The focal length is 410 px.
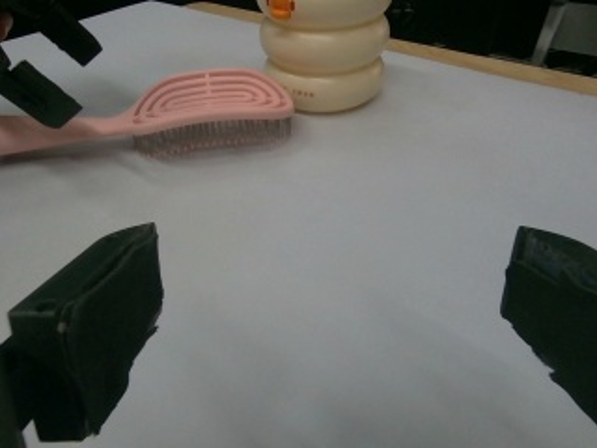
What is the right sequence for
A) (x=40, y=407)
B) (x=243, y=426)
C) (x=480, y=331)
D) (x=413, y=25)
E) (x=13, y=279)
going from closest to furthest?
(x=40, y=407)
(x=243, y=426)
(x=480, y=331)
(x=13, y=279)
(x=413, y=25)

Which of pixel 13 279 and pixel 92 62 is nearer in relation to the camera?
pixel 13 279

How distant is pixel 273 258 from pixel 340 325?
5.2 centimetres

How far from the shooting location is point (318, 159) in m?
0.280

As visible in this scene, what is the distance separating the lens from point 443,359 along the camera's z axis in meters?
0.169

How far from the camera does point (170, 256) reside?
0.706ft

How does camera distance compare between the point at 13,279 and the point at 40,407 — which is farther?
the point at 13,279

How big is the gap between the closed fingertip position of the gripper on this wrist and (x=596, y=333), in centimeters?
6.3

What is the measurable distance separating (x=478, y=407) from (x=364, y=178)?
0.149 m

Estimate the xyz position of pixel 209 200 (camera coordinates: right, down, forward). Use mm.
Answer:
(-55, -14, 249)

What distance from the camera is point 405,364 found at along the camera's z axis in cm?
16.7

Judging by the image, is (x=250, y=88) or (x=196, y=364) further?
(x=250, y=88)

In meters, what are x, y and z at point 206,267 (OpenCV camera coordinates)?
(-0.048, 0.023, 0.209)

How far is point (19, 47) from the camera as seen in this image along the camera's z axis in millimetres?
469

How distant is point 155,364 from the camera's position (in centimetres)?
16.9

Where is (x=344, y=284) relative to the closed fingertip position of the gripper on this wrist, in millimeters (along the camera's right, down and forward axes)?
(16, 21, 86)

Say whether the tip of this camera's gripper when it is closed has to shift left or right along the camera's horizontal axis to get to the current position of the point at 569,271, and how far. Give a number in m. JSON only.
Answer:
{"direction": "right", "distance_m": 0.042}

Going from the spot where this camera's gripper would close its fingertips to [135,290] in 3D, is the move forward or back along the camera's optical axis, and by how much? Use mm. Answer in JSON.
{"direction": "back", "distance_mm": 36}

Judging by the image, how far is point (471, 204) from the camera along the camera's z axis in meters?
0.241

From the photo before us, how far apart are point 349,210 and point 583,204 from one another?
13.6 centimetres

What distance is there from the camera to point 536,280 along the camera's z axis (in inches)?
3.19

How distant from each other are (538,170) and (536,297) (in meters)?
0.218

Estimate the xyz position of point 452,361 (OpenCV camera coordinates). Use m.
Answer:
(0.063, 0.057, 0.168)

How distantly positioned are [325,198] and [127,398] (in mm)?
150

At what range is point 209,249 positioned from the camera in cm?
21.8

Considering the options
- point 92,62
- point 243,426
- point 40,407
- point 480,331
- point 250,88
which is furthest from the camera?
point 92,62

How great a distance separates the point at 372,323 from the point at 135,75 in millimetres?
349
